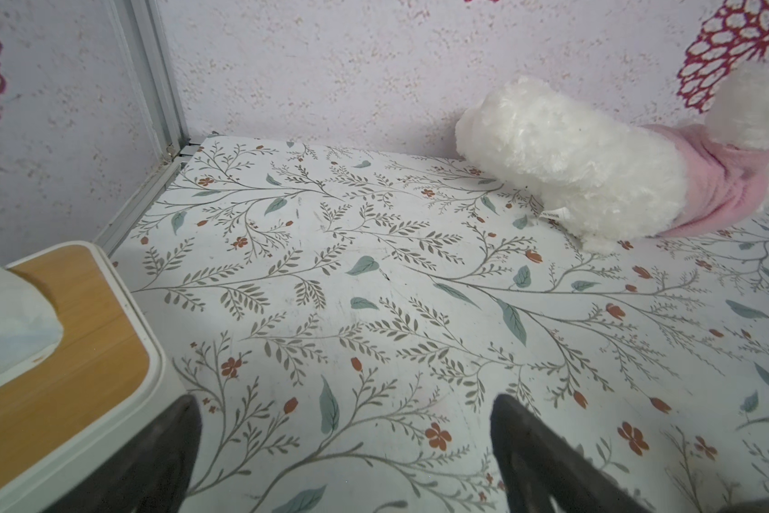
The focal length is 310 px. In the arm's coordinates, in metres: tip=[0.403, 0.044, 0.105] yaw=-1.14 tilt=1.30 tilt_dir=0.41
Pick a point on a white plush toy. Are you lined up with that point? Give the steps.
White plush toy: at (659, 180)
Spot straight below the gripper: (340, 486)
Offset right in the picture: about 0.260 m
Offset up in the picture: about 0.181 m
Picture right, in the arm's axes = (cos(yaw), sin(yaw)) = (cos(-1.14), sin(-1.14)) = (0.418, -0.909)
Picture up, in the arm's axes = (-sin(yaw), cos(yaw)) = (0.909, 0.418)
Move = offset right * picture right + offset up * picture up = 0.260 * (0.418, -0.909) + 0.181 * (0.909, 0.418) = (0.273, -0.161) m
Target = tip + move = (0.403, 0.044) + (0.273, -0.161) = (0.676, -0.117) m
Length of the move = sqrt(0.273^2 + (-0.161)^2) = 0.317 m
Lined up (within 0.02 m)? 0.317 >= 0.02, so no
